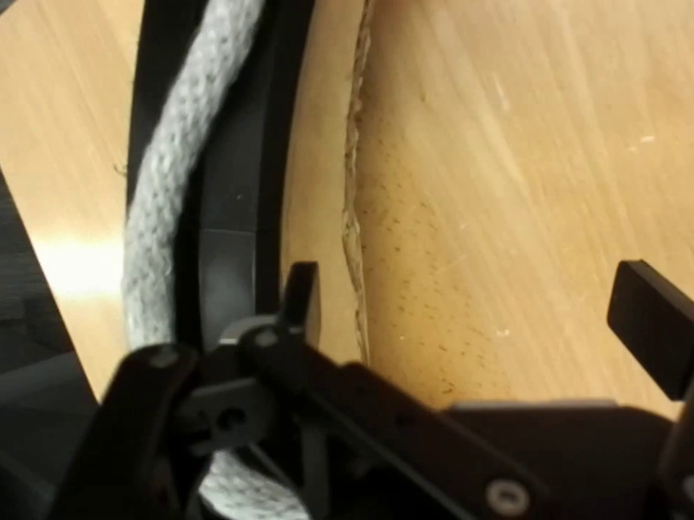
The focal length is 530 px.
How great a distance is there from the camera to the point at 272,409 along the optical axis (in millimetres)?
109

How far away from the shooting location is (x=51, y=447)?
1113 millimetres

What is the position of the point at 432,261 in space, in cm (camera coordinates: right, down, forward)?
(4.1, 0.1, 24.8)

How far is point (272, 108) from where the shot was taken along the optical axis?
0.199 meters

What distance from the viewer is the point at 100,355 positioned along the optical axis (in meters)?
0.345

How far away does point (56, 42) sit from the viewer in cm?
32.6

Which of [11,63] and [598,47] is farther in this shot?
[11,63]

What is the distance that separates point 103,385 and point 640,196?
325 mm

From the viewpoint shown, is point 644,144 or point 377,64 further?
point 377,64

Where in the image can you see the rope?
(181, 130)

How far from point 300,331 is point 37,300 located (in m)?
1.831

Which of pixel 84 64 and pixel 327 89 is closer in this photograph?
pixel 327 89

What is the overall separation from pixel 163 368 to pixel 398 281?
0.162 m

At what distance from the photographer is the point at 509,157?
0.227m

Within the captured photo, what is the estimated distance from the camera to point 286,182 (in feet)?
0.691

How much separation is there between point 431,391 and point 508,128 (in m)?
0.128

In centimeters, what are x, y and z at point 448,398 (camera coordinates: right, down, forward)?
(4.9, 6.7, 25.2)

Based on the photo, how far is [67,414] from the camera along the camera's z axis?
3.968 ft
